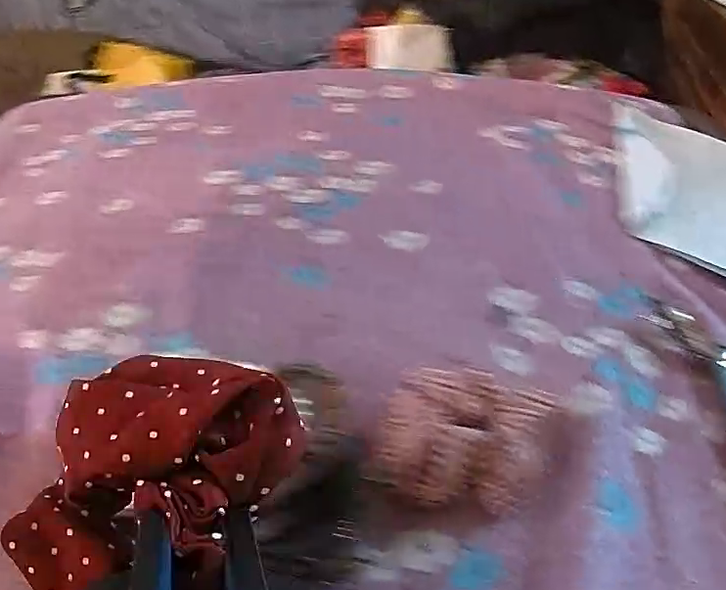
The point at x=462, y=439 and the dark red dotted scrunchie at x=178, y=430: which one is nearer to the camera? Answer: dark red dotted scrunchie
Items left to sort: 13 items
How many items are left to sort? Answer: There are 13 items left to sort.
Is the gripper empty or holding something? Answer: Holding something
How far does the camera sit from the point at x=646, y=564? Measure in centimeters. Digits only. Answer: 25.6
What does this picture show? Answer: A gripper holds a dark red fabric scrunchie with white dots above a pinkish-purple flowered cloth, with a blurry pink scrunchie and a dark item nearby.
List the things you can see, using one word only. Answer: Scrunchies
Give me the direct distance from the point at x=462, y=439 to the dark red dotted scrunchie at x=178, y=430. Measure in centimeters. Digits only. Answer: 18.4
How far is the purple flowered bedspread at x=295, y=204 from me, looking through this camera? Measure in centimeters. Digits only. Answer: 46.9
